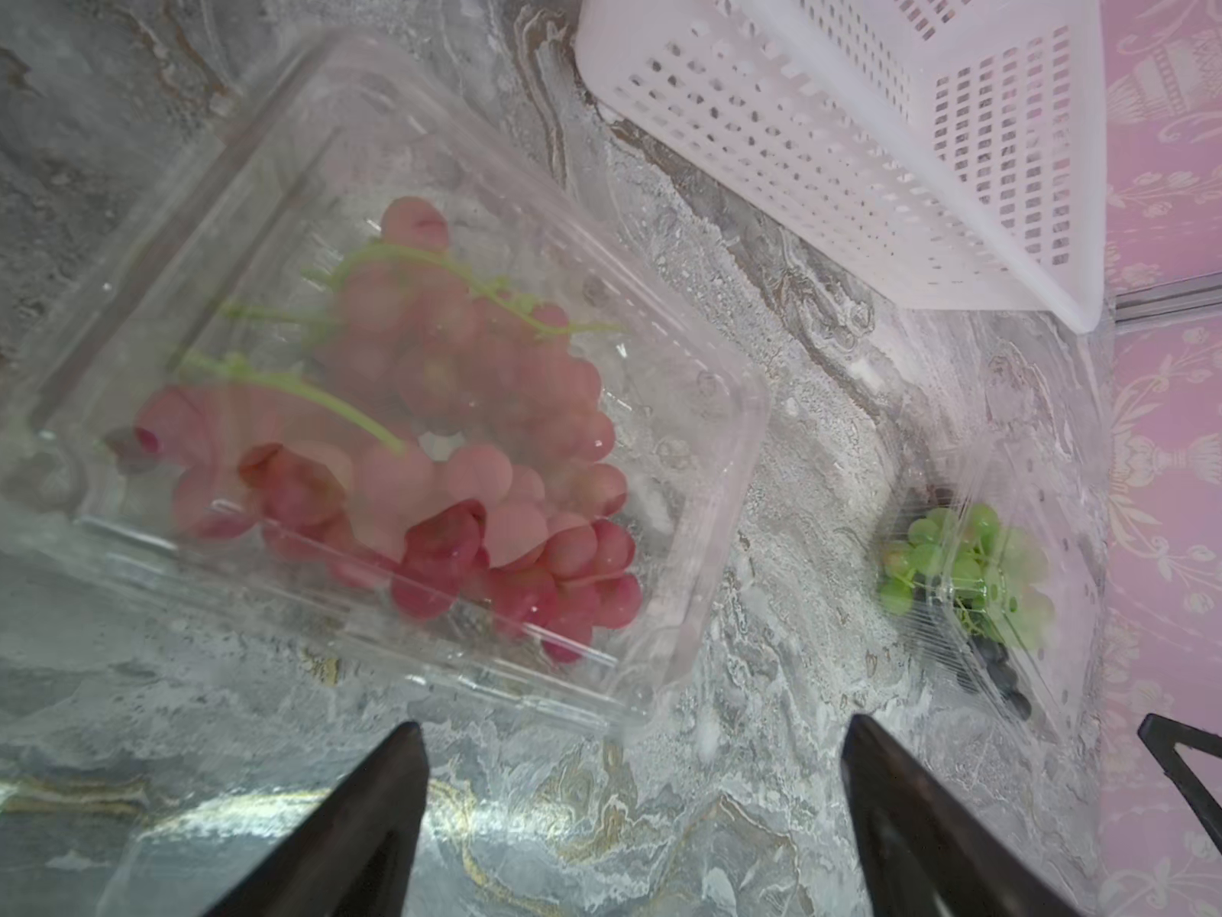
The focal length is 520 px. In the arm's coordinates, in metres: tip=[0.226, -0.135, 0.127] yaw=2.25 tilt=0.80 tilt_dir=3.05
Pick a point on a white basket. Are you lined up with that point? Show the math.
White basket: pixel (834, 90)
Spot straight below the gripper: (453, 617)
Offset right in the image ≈ 0.084 m
Offset up in the image ≈ 0.162 m
Image right, in the arm's axes = (cos(yaw), sin(yaw)) = (cos(2.25), sin(2.25)) = (-0.628, 0.778)
Image up, in the arm's axes = (-sin(yaw), cos(yaw)) = (-0.778, -0.628)
Move = offset right × image right + offset up × image up = 0.084 × (-0.628, 0.778) + 0.162 × (-0.778, -0.628) = (-0.179, -0.036) m
Goal = tip + move = (0.226, -0.135) + (-0.179, -0.036) = (0.047, -0.171) m
Length of the move = √((-0.179)² + (-0.036)²) = 0.183 m
Lined up (within 0.02 m)? 0.183 ≥ 0.02, so no
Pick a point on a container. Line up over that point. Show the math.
Container: pixel (987, 587)
Spot straight below the gripper: (453, 617)
Offset right in the image ≈ 0.276 m
Offset up in the image ≈ -0.008 m, ignoring height (the point only appears above the landing spot because of the viewpoint)
Image right, in the arm's axes = (cos(yaw), sin(yaw)) = (cos(2.25), sin(2.25)) = (-0.628, 0.778)
Image up, in the arm's axes = (-sin(yaw), cos(yaw)) = (-0.778, -0.628)
Move = offset right × image right + offset up × image up = 0.276 × (-0.628, 0.778) + (-0.008) × (-0.778, -0.628) = (-0.167, 0.220) m
Goal = tip + move = (0.226, -0.135) + (-0.167, 0.220) = (0.059, 0.085) m
Length of the move = √((-0.167)² + 0.220²) = 0.276 m
Lined up before moving (within 0.02 m)? 0.276 ≥ 0.02, so no
